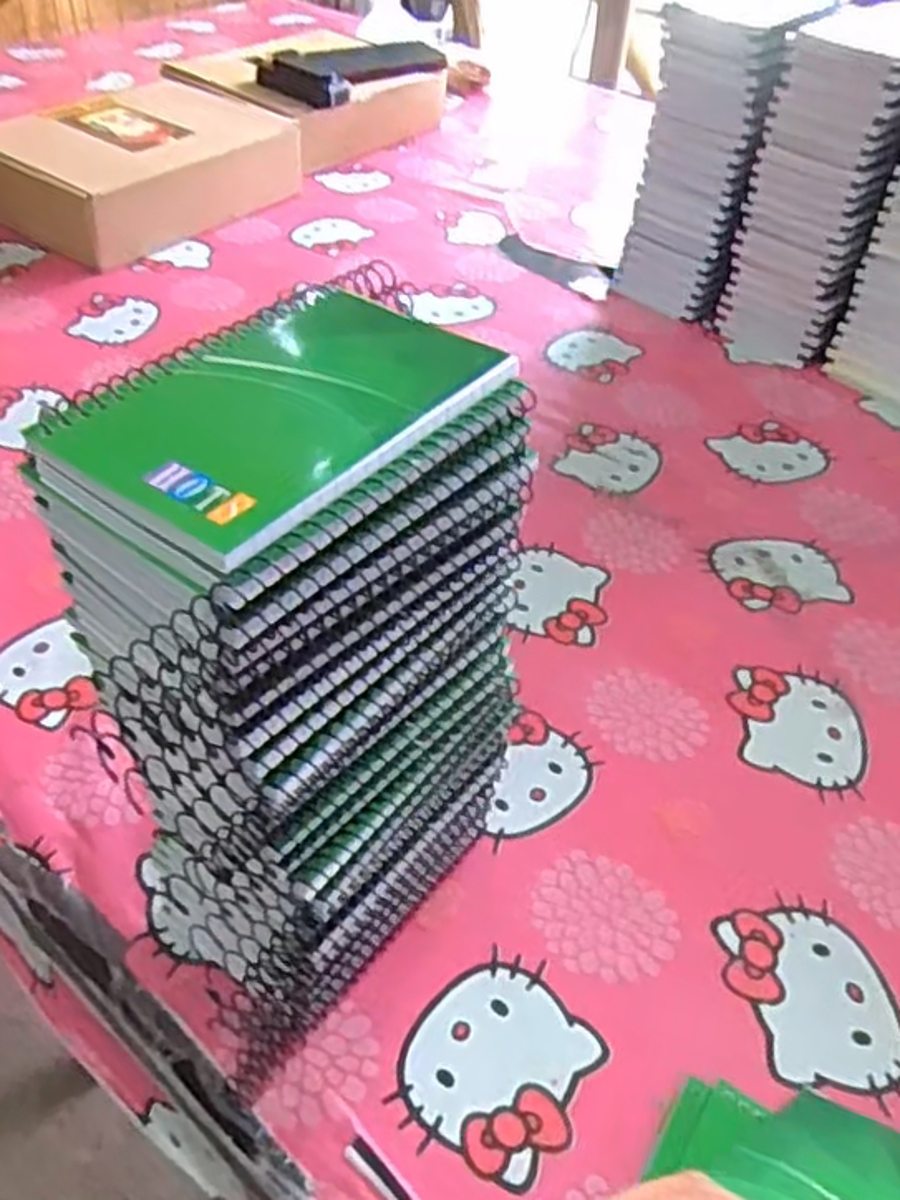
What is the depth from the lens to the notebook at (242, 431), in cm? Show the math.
Edges: (30, 453), (516, 363)
Real size across the line of sight ~ 15.1 cm
Apparent size = sqrt((516 - 30)**2 + (453 - 363)**2) = 494 px
Focal length ~ 1000 px
Distance = focal length * real size / apparent size = 1000 * 15.1 / 494 = 30.6 cm
